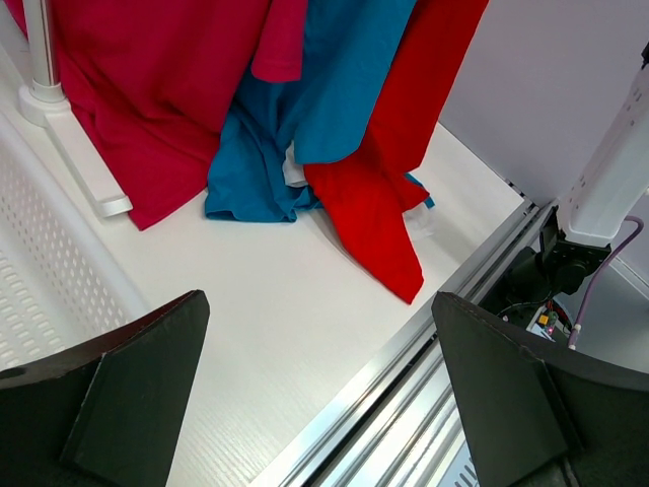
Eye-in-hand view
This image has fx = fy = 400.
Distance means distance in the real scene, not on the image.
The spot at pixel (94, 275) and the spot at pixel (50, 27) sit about 0.286 m from each other.
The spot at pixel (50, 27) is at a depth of 0.399 m.
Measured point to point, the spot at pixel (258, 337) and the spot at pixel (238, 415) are 0.080 m apart.
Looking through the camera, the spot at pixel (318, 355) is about 0.431 m away.
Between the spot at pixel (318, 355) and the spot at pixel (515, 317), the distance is 0.307 m.
